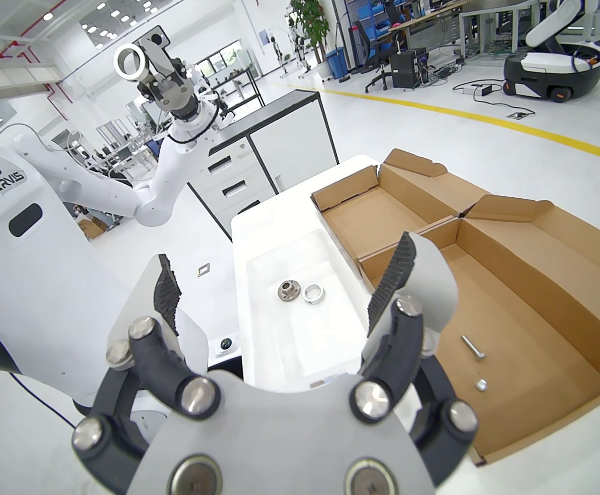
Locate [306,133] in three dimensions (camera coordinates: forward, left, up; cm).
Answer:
(107.7, -2.2, 54.0)

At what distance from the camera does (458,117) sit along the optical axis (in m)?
2.15

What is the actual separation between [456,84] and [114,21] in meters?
6.65

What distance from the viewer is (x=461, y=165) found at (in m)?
1.68

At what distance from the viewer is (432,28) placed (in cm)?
298.7

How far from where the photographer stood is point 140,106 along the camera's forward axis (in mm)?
4877

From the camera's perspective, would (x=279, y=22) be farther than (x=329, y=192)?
Yes

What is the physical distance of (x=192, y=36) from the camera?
4.60m

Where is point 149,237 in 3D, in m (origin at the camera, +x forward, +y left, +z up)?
(2.874, 1.979, 0.128)

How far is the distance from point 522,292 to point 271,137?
102.1 cm

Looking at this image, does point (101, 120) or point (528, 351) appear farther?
point (101, 120)

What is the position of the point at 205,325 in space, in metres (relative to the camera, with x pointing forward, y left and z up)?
(1.467, 0.620, -0.503)

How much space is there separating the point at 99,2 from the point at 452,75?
6.77 meters

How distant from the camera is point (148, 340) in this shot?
0.07 metres

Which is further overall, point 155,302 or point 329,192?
point 329,192

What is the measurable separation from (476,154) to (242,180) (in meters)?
1.75

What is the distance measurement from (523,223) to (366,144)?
88.01 inches

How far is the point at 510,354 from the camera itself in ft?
1.07

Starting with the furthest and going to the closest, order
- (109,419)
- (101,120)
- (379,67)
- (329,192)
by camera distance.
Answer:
(101,120), (379,67), (329,192), (109,419)

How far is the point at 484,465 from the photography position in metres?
0.24

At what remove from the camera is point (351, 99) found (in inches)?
143.98

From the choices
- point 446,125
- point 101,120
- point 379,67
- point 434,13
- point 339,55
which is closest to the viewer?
point 446,125

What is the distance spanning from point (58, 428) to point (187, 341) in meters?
1.90
